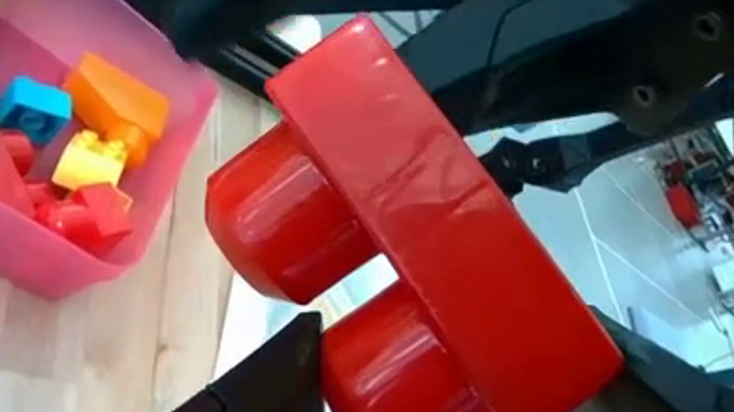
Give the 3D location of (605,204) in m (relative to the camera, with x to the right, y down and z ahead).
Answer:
(1.574, -0.011, 3.963)

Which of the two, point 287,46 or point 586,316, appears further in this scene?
point 287,46

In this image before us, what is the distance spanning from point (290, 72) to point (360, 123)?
1.3 centimetres

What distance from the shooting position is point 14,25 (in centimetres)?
42.1

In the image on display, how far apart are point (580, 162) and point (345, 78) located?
0.676 m

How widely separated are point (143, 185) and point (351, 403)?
33.7 cm

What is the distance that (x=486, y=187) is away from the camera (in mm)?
84

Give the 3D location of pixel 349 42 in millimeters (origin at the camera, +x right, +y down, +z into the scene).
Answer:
(-2, -23, 88)

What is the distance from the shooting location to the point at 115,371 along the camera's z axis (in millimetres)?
358

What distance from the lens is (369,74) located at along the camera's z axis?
0.285ft

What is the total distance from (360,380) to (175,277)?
1.179ft

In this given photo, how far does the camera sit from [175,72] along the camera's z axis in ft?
1.432

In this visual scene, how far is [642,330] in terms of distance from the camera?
4.489 ft

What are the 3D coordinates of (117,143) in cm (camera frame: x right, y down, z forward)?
(-15.6, -3.9, 39.0)

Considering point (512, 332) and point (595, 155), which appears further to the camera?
point (595, 155)

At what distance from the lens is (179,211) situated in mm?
452

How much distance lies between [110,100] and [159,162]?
54 mm

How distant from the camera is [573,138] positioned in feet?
2.347

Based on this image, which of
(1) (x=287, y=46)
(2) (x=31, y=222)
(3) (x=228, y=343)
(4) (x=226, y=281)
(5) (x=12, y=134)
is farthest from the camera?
(1) (x=287, y=46)

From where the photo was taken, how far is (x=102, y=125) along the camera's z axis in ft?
1.353

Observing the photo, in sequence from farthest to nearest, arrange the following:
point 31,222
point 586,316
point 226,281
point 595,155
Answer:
point 595,155, point 226,281, point 31,222, point 586,316

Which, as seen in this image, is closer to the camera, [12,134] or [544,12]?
[544,12]

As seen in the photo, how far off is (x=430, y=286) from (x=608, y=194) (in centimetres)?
439.9
